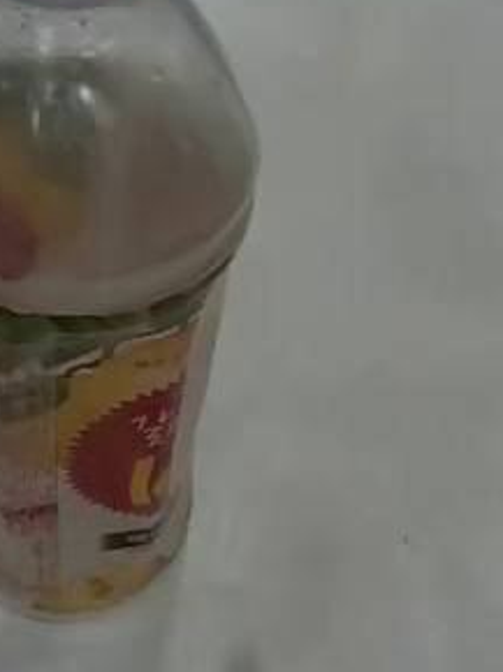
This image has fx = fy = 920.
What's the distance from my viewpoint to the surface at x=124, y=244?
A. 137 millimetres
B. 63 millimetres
A
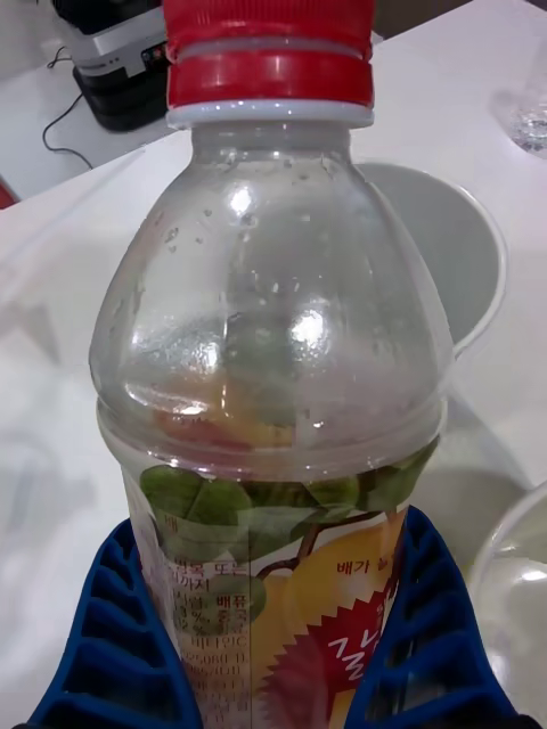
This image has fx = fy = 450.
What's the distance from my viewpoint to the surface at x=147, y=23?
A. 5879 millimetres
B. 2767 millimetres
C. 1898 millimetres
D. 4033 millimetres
C
